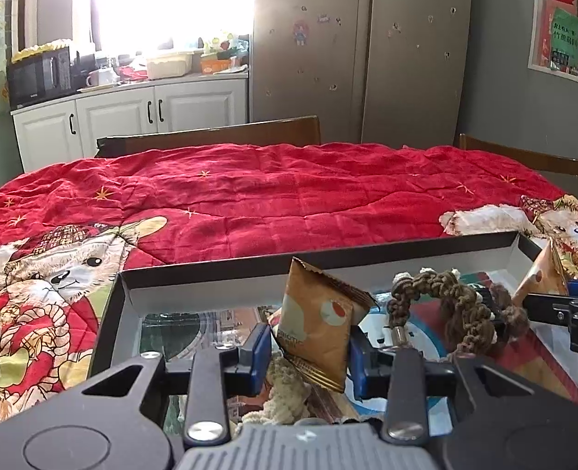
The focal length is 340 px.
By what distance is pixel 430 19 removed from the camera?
1.123m

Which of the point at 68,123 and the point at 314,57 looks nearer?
the point at 314,57

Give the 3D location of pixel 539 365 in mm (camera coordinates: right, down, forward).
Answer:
(165, 85, 170)

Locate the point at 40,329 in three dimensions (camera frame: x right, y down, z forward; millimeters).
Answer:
(-184, 66, 197)

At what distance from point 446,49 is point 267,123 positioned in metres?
1.052

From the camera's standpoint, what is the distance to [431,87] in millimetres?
1279

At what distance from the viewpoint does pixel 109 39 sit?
5.474 feet

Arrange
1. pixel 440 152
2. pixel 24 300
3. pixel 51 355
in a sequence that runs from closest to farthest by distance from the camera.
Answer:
pixel 51 355
pixel 24 300
pixel 440 152

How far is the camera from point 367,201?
0.376 m

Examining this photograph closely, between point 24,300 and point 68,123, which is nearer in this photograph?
point 24,300

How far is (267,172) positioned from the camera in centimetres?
43.9

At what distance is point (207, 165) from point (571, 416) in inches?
17.66

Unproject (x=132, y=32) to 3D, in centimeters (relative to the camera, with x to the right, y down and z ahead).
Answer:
(-96.8, -124.5, 167.7)

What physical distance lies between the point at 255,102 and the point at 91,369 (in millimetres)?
1254

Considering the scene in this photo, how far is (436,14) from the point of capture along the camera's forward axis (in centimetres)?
111.3

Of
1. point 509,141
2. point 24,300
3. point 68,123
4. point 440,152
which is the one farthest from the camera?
point 68,123

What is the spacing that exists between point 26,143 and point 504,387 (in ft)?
7.079

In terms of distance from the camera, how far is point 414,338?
0.198 meters

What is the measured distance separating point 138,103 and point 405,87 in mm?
1239

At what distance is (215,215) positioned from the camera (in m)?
0.345

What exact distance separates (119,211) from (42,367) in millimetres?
213

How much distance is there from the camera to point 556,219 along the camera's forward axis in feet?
1.164

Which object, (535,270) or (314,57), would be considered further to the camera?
(314,57)
